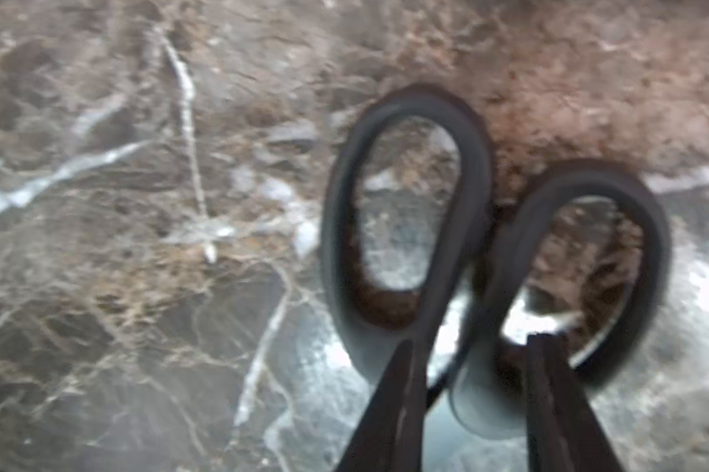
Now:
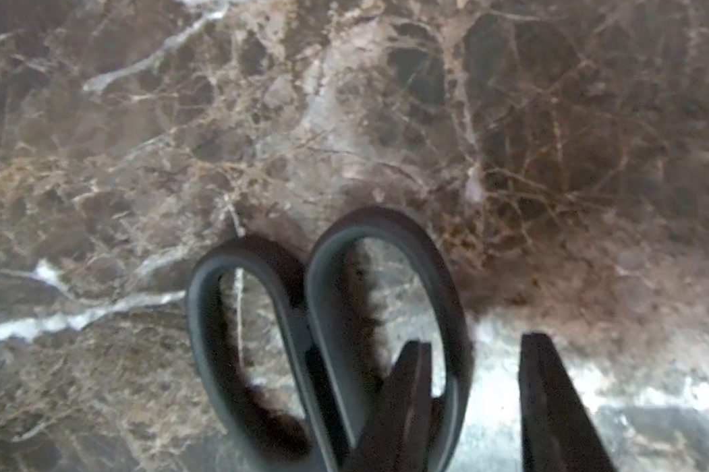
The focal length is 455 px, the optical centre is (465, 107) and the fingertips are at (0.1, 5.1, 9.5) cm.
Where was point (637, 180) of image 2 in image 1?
out of view
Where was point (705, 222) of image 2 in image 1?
out of view
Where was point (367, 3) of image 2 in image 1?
out of view
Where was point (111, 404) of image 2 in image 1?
[74, 281]
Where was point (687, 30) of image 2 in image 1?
out of view
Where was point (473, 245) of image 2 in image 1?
[441, 42]
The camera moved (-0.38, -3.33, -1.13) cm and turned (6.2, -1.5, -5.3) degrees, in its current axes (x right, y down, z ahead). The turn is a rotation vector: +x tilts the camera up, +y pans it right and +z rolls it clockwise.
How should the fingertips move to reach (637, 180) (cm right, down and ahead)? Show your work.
Same point in image 1: out of view, so can't triangulate
Depth ≈ 10.0 cm
Right of the camera = (x - centre x) * depth / focal length = (637 - 465) * 10.0 / 455 = 3.8 cm
Down from the camera = (y - centre y) * depth / focal length = (180 - 107) * 10.0 / 455 = 1.6 cm
Offset = (right, down, depth) - fingertips = (3.8, 1.6, 10.0) - (0.1, 5.1, 9.5) = (3.7, -3.5, 0.5) cm
Between the fingers? no
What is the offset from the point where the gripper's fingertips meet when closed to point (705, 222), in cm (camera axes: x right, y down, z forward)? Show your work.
Same point in image 1: out of view, so can't triangulate
Depth ≈ 9.8 cm
Right of the camera ≈ 5.2 cm
Down from the camera ≈ 2.3 cm
Offset = (right, down, depth) - fingertips = (5.2, 2.3, 9.8) - (0.1, 5.1, 9.5) = (5.1, -2.8, 0.3) cm
Between the fingers? no
